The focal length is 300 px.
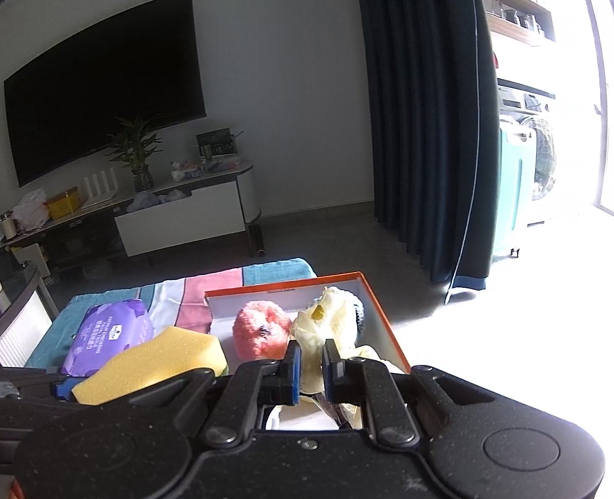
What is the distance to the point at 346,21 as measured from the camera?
1.367m

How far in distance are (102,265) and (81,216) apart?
1.210 ft

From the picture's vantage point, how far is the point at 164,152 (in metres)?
1.507

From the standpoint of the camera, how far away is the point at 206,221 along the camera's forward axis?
4.222ft

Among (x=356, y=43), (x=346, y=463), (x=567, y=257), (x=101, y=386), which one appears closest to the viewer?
(x=346, y=463)

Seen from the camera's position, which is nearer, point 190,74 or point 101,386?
point 101,386

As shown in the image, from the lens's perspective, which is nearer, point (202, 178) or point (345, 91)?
point (202, 178)

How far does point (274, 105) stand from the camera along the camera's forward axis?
1.532 m

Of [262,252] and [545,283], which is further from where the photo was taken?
[262,252]

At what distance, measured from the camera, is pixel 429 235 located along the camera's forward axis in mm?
1139

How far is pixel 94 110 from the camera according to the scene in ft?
4.114

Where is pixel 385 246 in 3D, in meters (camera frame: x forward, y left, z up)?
(1.472, -0.391, 0.020)

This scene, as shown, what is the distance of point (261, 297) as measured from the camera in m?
0.427

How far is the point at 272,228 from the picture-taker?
1798mm

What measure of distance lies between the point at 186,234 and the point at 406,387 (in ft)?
4.415

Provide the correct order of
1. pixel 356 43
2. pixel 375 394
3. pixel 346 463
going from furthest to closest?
pixel 356 43 > pixel 375 394 > pixel 346 463

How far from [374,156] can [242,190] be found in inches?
29.55

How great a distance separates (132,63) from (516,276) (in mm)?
2197

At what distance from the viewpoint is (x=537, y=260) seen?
47.79 inches

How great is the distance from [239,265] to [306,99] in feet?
3.215

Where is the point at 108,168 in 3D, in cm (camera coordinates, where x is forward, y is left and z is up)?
(144.1, 114.6, 49.2)

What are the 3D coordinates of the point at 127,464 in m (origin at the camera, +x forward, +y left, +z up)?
(0.038, 0.034, -0.039)

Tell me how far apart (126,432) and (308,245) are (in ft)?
5.012
